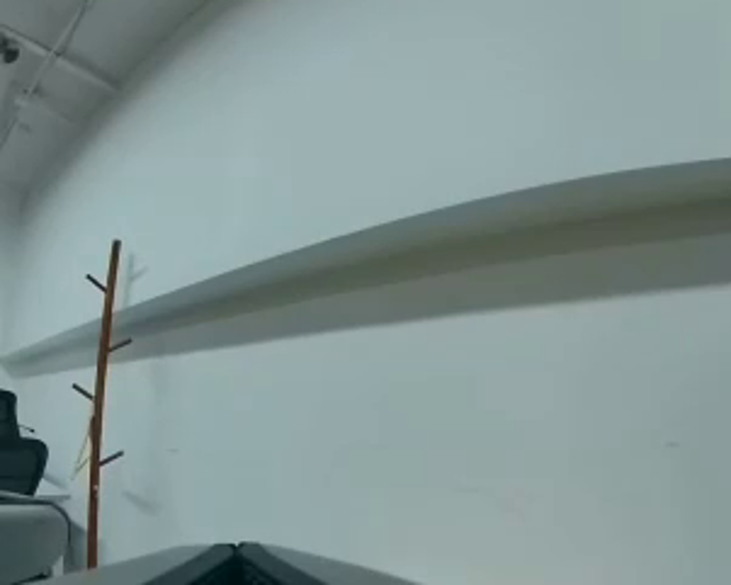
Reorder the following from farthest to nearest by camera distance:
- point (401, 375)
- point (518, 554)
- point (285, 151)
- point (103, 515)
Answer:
point (103, 515) → point (285, 151) → point (401, 375) → point (518, 554)

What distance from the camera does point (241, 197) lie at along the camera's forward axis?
0.923 m

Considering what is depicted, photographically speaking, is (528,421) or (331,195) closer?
(528,421)

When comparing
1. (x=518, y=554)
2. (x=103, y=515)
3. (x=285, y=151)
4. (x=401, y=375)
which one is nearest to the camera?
(x=518, y=554)

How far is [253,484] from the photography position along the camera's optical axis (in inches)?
32.09

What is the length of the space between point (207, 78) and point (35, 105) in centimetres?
155.4

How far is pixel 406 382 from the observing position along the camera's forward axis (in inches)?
29.98

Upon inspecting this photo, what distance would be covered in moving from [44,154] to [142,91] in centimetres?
142.3

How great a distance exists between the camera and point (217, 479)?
86.0 cm

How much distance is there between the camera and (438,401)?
0.725 meters

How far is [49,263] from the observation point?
1.525 meters

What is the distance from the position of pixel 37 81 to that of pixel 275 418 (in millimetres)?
2347

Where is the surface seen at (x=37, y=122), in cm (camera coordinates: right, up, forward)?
(-208.8, 132.2, 181.0)

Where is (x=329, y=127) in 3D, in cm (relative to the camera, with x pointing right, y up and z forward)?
(-6.9, 38.8, 86.3)

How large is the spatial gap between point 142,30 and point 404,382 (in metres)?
2.091

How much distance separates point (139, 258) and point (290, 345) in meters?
0.639

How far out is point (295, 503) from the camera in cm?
75.8

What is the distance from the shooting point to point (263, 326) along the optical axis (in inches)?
37.52

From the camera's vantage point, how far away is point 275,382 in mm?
884

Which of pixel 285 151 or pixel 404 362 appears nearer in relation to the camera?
pixel 404 362

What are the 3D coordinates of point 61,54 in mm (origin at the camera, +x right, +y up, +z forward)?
(-1476, 1413, 1424)

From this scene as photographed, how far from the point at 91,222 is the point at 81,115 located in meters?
1.158

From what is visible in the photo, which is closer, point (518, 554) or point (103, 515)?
point (518, 554)
